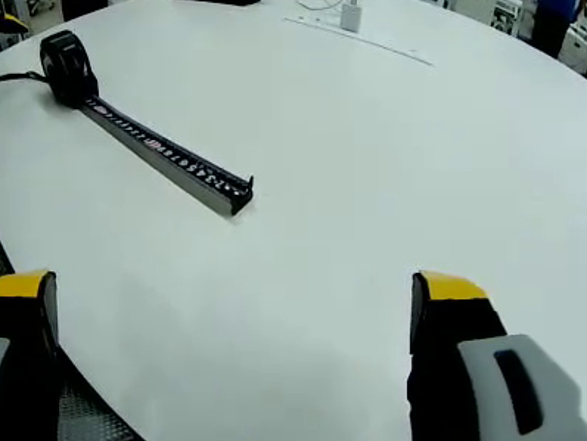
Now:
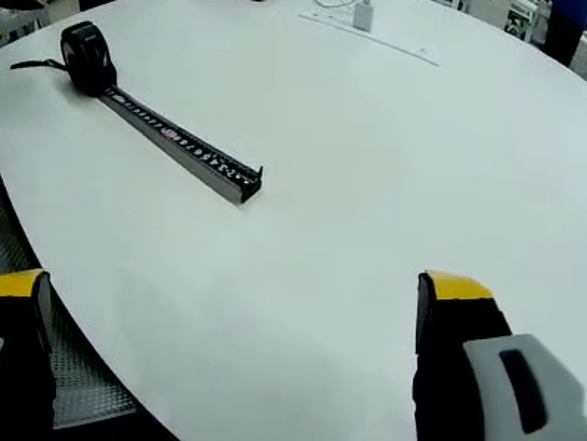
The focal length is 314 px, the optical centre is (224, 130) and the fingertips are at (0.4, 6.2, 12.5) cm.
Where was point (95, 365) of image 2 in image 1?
[83, 393]
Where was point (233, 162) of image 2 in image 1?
[222, 173]
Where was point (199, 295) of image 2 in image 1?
[192, 302]
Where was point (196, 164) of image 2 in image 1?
[183, 176]
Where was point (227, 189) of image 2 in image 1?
[216, 200]
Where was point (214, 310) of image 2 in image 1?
[208, 315]
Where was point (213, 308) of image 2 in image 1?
[207, 314]
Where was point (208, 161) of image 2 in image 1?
[195, 172]
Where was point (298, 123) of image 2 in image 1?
[288, 128]
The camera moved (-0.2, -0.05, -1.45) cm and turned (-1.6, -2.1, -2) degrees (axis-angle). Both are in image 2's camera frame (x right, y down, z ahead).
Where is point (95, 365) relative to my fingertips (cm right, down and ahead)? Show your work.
Match in image 1: (83, 393)
Lens distortion: too large to triangulate
Depth by eye ≈ 14.6 cm
Right of the camera ≈ -8.3 cm
Down from the camera ≈ 15.0 cm
From the fingertips = (right, down, depth) − fingertips = (-8.3, 15.0, 14.6) − (0.4, 6.2, 12.5) = (-8.7, 8.8, 2.1) cm
Between the fingers? no
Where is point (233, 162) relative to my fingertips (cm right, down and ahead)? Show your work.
Match in image 1: (222, 173)
Lens distortion: small
Corrected for the turn = (222, 173) rotated by (1.6, 2.1, 2) degrees = (232, 164)
Shift in y = 164 − 162 = 2 px, too small to triangulate
Depth by eye ≈ 25.9 cm
Right of the camera = (x − centre x) × depth ÷ focal length = (233 − 224) × 25.9 ÷ 314 = 0.7 cm
Down from the camera = (y − centre y) × depth ÷ focal length = (162 − 130) × 25.9 ÷ 314 = 2.6 cm
From the fingertips = (right, down, depth) − fingertips = (0.7, 2.6, 25.9) − (0.4, 6.2, 12.5) = (0.3, -3.6, 13.4) cm
Between the fingers? no
